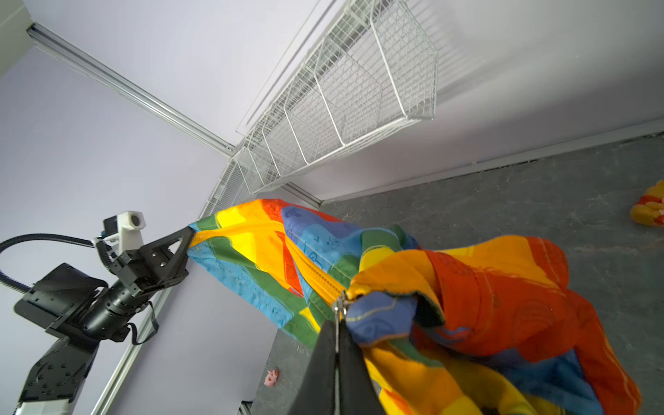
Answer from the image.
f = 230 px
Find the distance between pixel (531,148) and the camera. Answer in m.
About 0.424 m
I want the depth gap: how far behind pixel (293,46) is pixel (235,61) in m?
About 0.090 m
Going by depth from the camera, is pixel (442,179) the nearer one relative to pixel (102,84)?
Yes
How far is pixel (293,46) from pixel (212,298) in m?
About 0.743 m
